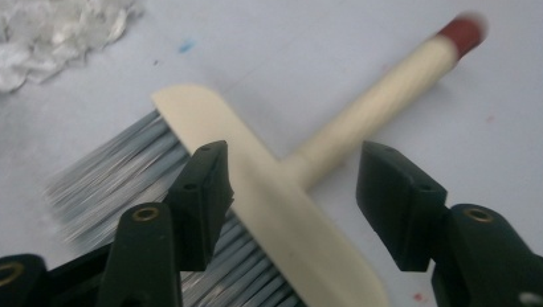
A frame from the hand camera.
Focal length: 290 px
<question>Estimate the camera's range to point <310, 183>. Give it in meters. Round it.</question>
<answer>about 0.16 meters</answer>
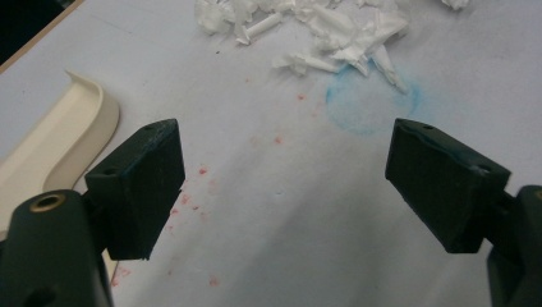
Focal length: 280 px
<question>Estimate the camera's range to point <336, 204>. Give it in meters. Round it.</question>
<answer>about 0.12 meters</answer>
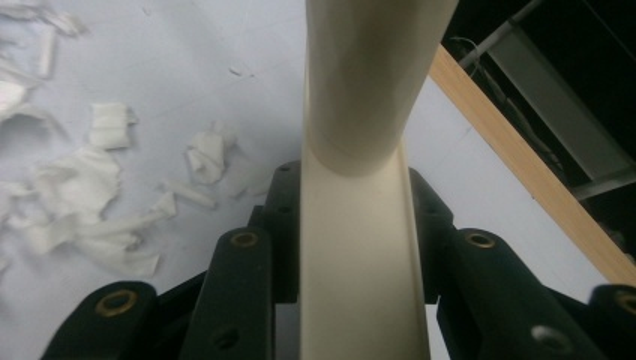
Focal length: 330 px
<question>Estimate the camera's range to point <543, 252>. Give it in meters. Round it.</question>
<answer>about 0.25 meters</answer>
